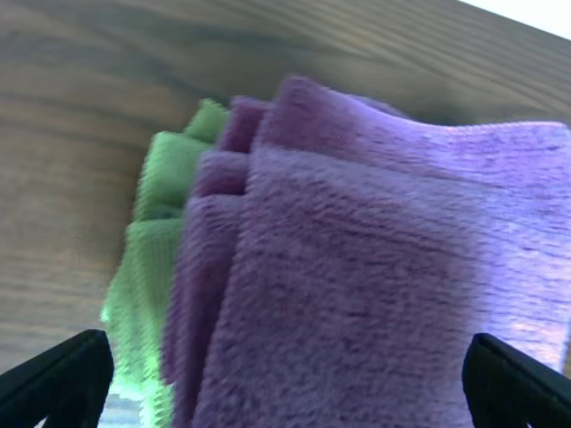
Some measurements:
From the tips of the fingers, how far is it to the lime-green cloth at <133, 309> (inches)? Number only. 2.7
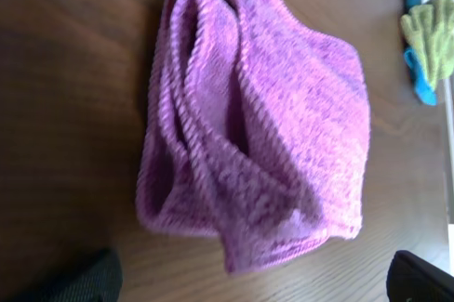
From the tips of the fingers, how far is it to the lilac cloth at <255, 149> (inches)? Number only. 1.5
